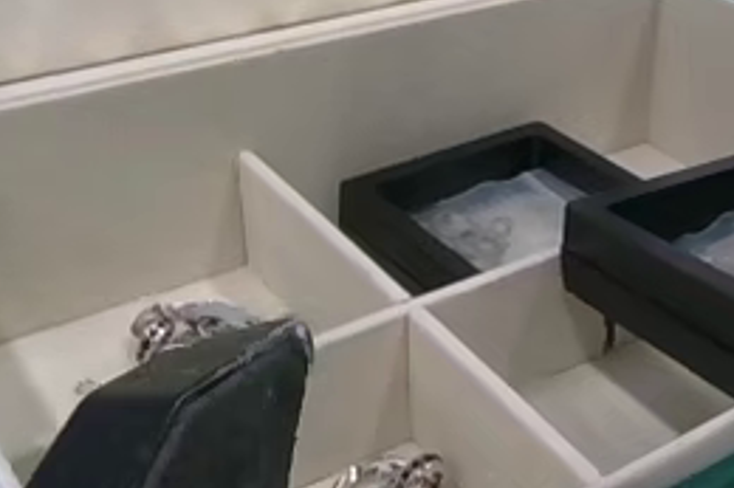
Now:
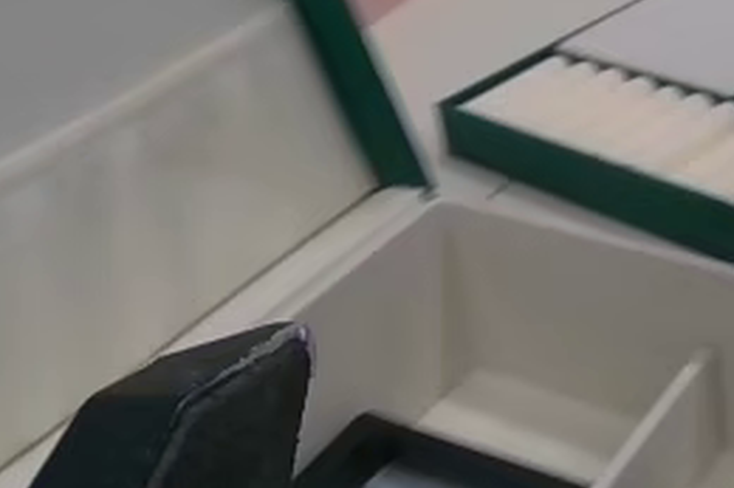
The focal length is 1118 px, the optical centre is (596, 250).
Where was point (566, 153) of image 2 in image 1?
out of view
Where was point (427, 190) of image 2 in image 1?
out of view
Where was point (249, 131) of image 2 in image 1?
out of view
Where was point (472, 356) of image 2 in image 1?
[645, 121]
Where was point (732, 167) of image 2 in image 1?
out of view
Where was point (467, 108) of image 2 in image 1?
out of view
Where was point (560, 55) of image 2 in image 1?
out of view
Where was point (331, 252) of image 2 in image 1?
out of view
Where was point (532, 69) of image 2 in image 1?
out of view
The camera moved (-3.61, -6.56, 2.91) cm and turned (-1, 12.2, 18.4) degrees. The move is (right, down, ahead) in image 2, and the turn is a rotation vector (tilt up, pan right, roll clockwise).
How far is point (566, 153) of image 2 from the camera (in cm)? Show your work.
Same point in image 1: out of view, so can't triangulate
Estimated depth: about 39.1 cm
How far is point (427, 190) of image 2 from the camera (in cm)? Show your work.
Same point in image 1: out of view, so can't triangulate
Estimated depth: about 29.7 cm
